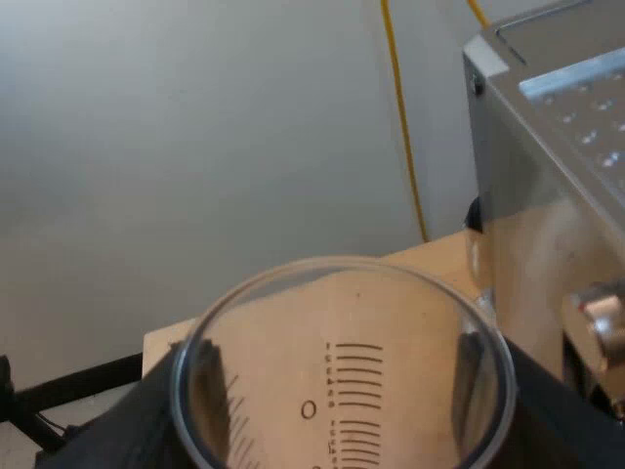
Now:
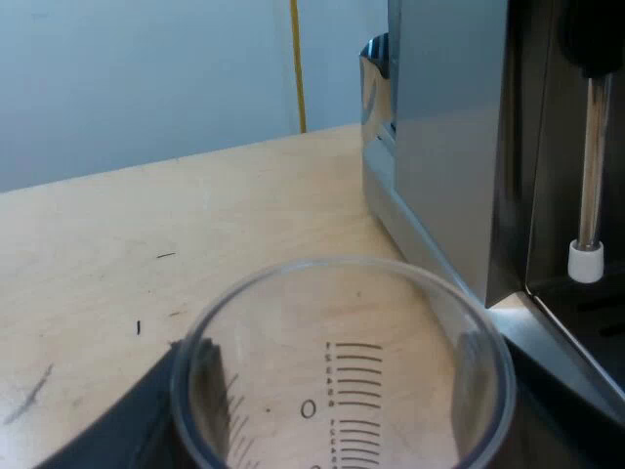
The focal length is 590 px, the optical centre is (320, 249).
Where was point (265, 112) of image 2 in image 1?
[375, 140]
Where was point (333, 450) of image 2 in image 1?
moved
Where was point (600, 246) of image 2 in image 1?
out of view
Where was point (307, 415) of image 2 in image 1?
moved
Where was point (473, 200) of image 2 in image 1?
hidden
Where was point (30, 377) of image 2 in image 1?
out of view
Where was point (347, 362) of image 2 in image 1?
moved
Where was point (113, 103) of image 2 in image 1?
[249, 155]
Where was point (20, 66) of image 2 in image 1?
[174, 140]
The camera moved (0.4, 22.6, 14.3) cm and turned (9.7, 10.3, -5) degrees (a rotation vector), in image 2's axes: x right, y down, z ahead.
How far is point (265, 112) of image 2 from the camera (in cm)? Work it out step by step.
Same point in image 1: (375, 140)
Lens distortion: small
Without the rotation = (375, 140) rotated by (-9.7, -10.3, 5) degrees = (273, 242)
Shift in y = 242 - 112 = 130 px
Pixels from centre = 242 - 249 = -7 px
Depth = (focal length · move down - pixels from centre · move ahead) / shift = (590 · 22.6 - (-7) · 14.3) / 130 = (13334 - (-100.1)) / 130 = 13434.1 / 130 = 103.3 cm
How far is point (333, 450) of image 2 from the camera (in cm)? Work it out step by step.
Same point in image 1: it moved, so can't triangulate
Estimated depth ≈ 14.2 cm
